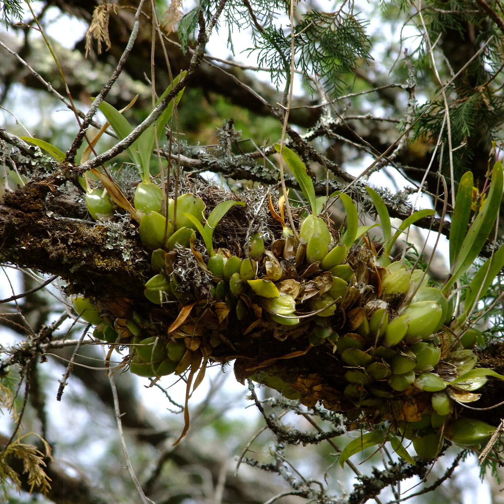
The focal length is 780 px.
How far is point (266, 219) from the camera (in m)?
0.75
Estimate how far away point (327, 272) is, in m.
0.70
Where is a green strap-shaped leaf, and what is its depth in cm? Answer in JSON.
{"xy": [479, 227], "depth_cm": 76.4}
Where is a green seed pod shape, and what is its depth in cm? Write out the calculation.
Pixel: (468, 431)
Edge pixels: (444, 431), (494, 431)
Size in the image = 494 - 444 = 50 px
Real size: about 4.8 cm
Depth = focal length * real size / size in the image = 780 * 4.8 / 50 = 74.9 cm
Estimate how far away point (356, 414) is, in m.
0.78
